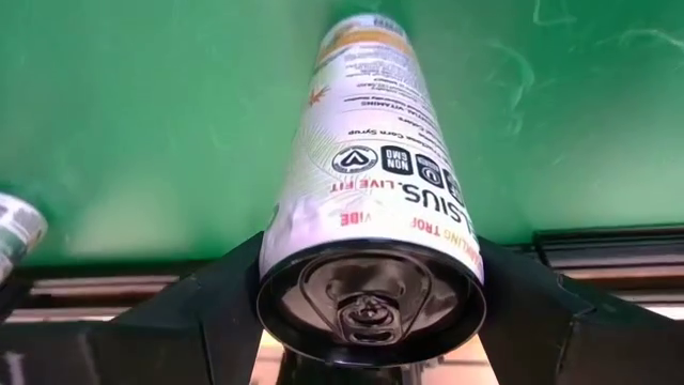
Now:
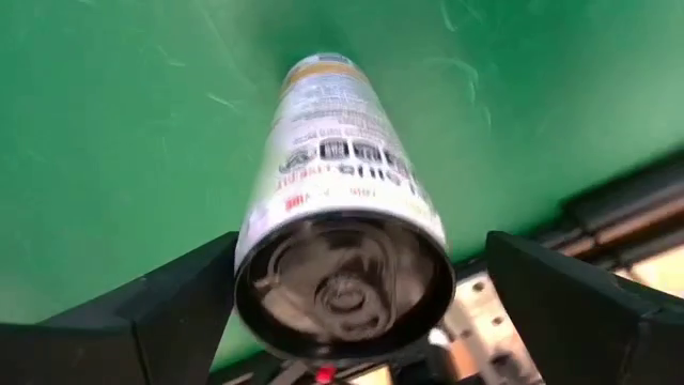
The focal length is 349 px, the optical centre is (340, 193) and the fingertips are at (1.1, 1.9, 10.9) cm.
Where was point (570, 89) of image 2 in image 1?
[606, 135]
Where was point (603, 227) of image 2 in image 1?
[561, 268]
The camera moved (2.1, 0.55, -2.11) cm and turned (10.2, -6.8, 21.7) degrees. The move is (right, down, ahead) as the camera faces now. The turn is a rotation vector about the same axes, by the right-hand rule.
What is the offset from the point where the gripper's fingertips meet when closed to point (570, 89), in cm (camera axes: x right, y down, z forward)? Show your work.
In image 1: (606, 135)
Lens distortion: small
Corrected for the turn = (606, 135) rotated by (-10.2, 6.8, -21.7) degrees = (632, 87)
Parallax in x = 632 - 570 = 62 px
Pixels from centre = 632 - 340 = 292 px
Depth = (focal length * move right - pixels from centre * move ahead) / parallax = (349 * 2.1 - 292 * (-2.11)) / 62 = (732.9 - (-616.12)) / 62 = 1349.02 / 62 = 21.8 cm
Right of the camera: about 14.5 cm
Down from the camera: about -6.6 cm
From the fingertips = (right, down, depth) - fingertips = (14.5, -6.6, 21.8) - (1.1, 1.9, 10.9) = (13.4, -8.5, 10.9) cm
Between the fingers? no
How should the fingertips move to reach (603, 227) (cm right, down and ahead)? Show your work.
In image 1: (561, 268)
Lens distortion: small
Corrected for the turn = (561, 268) rotated by (-10.2, 6.8, -21.7) degrees = (659, 236)
Parallax in x = 659 - 603 = 56 px
Pixels from centre = 659 - 340 = 319 px
Depth = (focal length * move right - pixels from centre * move ahead) / parallax = (349 * 2.1 - 319 * (-2.11)) / 56 = (732.9 - (-673.09)) / 56 = 1405.99 / 56 = 25.1 cm
Right of the camera: about 19.1 cm
Down from the camera: about 2.5 cm
From the fingertips = (right, down, depth) - fingertips = (19.1, 2.5, 25.1) - (1.1, 1.9, 10.9) = (18.0, 0.6, 14.2) cm
Between the fingers? no
